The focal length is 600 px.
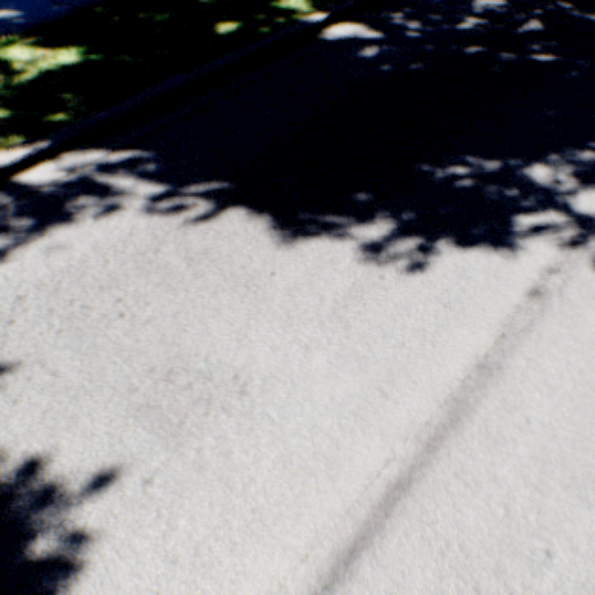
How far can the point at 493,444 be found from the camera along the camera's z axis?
12.4 ft

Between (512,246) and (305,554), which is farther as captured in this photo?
(512,246)

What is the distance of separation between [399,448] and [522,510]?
33.8 inches

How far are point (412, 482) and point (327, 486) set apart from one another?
53 centimetres

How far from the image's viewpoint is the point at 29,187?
5907mm

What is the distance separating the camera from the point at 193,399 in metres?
4.23

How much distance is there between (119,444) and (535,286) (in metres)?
3.27

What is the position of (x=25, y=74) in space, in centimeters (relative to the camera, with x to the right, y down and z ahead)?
(-272, -229, 701)

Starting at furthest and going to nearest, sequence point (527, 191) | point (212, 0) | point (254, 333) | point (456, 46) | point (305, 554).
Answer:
point (212, 0), point (456, 46), point (527, 191), point (254, 333), point (305, 554)

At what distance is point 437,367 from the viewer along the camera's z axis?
13.9 ft

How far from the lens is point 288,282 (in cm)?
492

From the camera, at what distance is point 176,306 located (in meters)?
4.82

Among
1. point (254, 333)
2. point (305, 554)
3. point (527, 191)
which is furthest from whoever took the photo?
point (527, 191)

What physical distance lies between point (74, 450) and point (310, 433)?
1458 millimetres

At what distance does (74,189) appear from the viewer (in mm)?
5859

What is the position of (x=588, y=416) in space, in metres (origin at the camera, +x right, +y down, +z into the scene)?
(2.01, 0.82, 3.86)

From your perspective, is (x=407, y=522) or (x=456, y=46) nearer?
(x=407, y=522)

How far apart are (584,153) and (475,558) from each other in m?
4.39

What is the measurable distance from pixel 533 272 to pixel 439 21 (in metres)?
4.69

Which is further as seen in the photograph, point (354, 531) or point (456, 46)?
point (456, 46)

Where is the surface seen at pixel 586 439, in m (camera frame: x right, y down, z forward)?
(1.94, 0.96, 3.75)

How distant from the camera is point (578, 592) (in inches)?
123

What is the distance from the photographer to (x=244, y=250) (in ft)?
17.1
